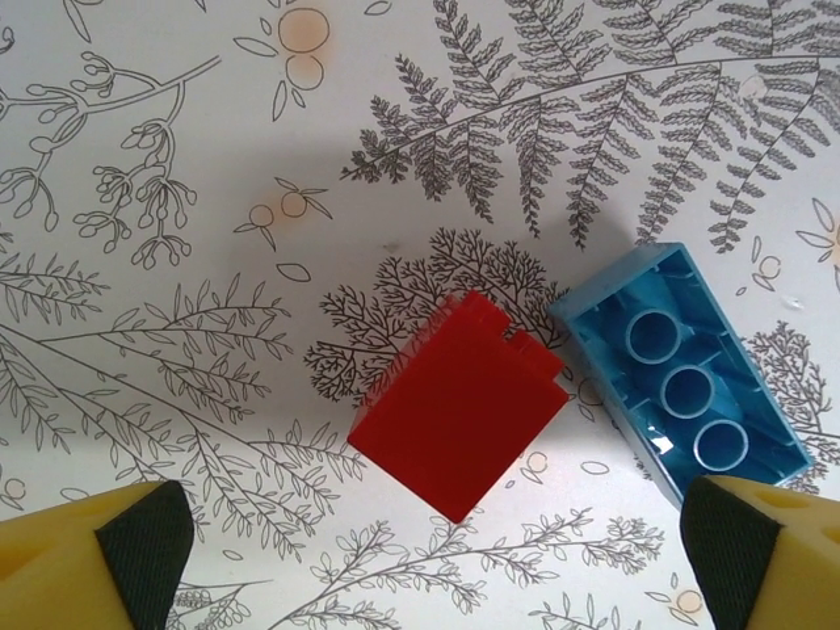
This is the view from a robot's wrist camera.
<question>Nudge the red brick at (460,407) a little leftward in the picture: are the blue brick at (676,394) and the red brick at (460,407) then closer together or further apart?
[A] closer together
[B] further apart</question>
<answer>[B] further apart</answer>
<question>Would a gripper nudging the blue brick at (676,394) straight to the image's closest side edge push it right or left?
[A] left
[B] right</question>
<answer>[B] right</answer>
